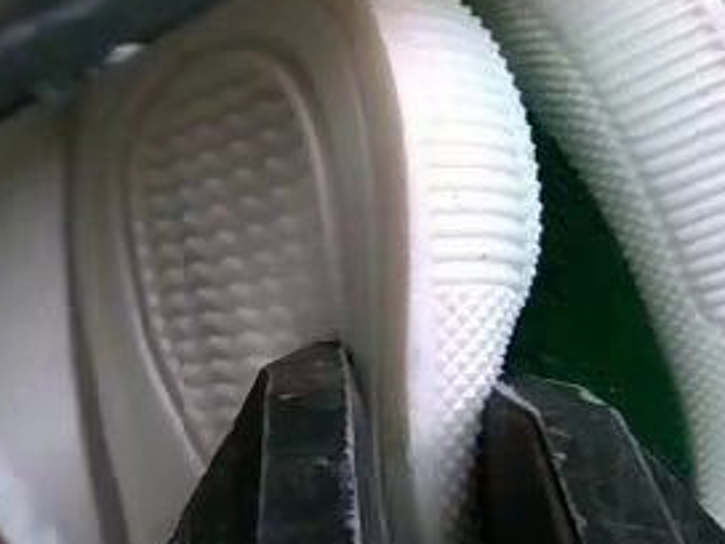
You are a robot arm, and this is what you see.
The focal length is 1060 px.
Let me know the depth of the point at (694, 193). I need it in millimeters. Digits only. 94
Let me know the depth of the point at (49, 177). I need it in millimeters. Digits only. 113
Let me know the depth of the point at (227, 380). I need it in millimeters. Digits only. 108
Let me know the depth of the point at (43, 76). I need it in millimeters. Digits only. 60
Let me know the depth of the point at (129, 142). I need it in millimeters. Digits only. 107
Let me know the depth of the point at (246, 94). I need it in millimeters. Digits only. 97
